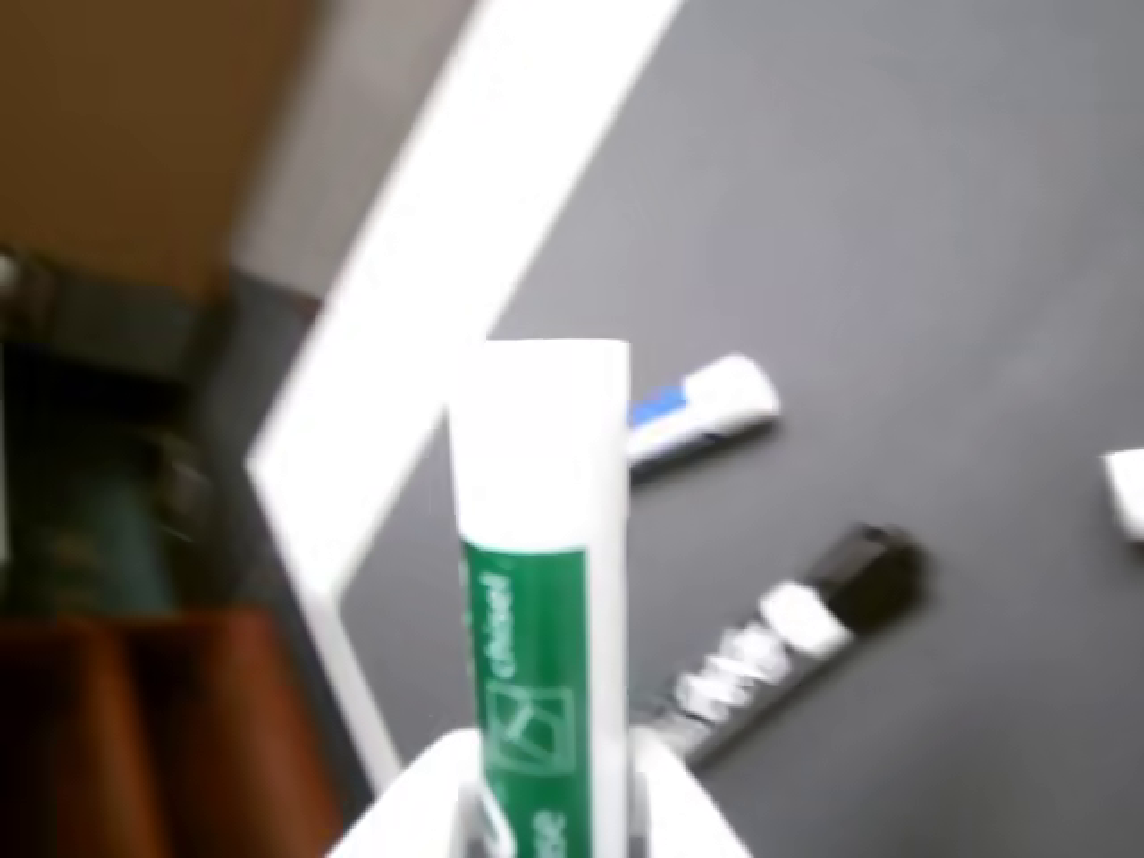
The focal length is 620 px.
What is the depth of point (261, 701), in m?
1.037
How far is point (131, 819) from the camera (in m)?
0.829
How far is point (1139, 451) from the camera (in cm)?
11.4
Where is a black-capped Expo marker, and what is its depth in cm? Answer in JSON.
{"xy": [805, 628], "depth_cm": 15.0}
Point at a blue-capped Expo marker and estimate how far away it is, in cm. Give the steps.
Position in the image: (701, 406)
Opposite edges: (682, 382), (709, 446)
Size in pixels = sqrt((709 - 682)**2 + (446 - 382)**2) = 69 px
Real size ~ 2.1 cm
Depth = focal length * real size / size in pixels = 620 * 2.1 / 69 = 18.9 cm
